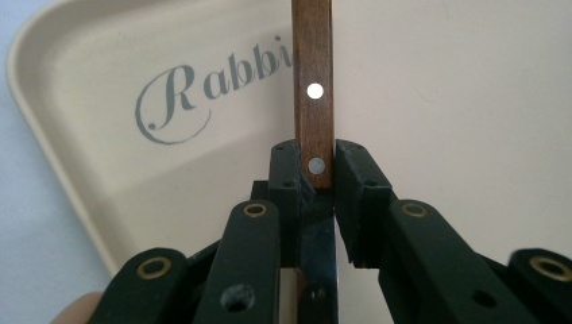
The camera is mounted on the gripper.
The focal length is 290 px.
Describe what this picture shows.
A dark gripper is around a utensil with a brown wooden handle, above a cream tray with grey lettering printed on it.
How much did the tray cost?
Can't tell from the photo.
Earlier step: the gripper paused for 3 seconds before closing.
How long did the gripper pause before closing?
It paused for 3 seconds.
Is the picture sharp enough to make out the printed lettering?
Yes, it's reasonably sharp.
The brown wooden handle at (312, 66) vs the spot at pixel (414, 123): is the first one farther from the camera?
No.
